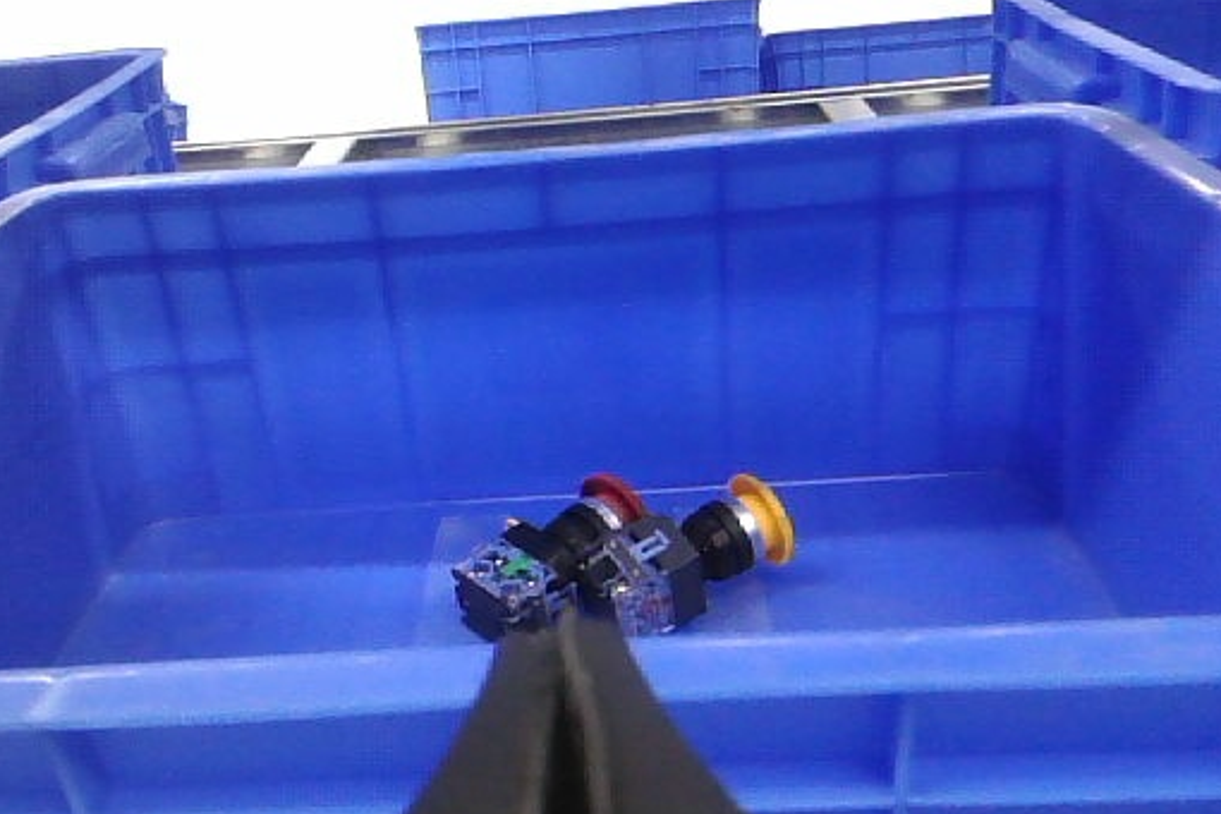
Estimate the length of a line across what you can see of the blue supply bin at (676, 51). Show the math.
Physical size ≈ 42.0 cm
Opposite edges: (423, 74), (757, 45)
Size in pixels = √((757 − 423)² + (74 − 45)²) = 335 px
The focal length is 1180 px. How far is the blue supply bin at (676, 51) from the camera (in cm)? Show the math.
Distance = focal length × physical size / size in pixels = 1180 × 42.0 / 335 = 147.9 cm
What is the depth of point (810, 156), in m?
0.46
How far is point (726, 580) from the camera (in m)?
0.47
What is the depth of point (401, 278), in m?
0.49
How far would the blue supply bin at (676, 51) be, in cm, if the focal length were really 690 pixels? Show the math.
Distance = focal length × physical size / size in pixels = 690 × 42.0 / 335 = 86.5 cm
